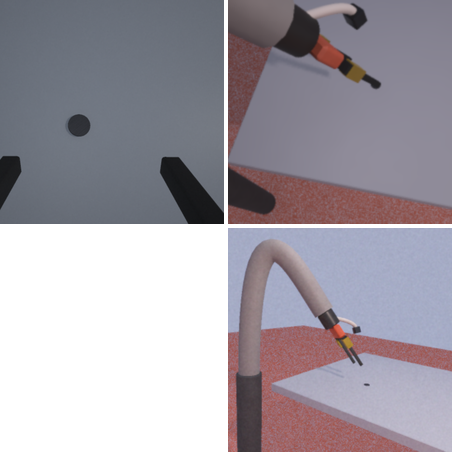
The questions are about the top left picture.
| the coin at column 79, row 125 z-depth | 19.1 cm. |
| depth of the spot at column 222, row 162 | 23.0 cm. |
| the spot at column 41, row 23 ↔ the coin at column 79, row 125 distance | 12.3 cm. |
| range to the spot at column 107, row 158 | 19.2 cm. |
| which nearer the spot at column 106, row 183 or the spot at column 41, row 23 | The spot at column 106, row 183. |
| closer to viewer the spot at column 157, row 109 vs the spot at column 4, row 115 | The spot at column 4, row 115. |
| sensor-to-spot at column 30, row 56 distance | 19.8 cm. |
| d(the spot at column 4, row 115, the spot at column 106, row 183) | 11.5 cm. |
